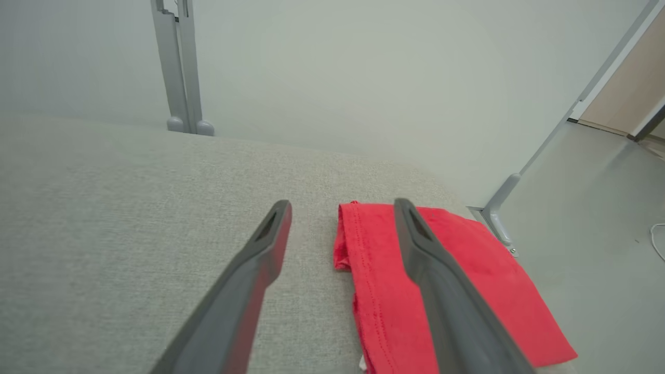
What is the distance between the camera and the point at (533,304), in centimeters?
25.0 cm

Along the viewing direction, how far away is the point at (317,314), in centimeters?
20.6 cm

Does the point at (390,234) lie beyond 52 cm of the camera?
no

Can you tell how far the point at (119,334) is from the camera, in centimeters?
16.3 cm

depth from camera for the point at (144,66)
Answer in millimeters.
552 mm

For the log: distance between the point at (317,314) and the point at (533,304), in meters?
0.218 m

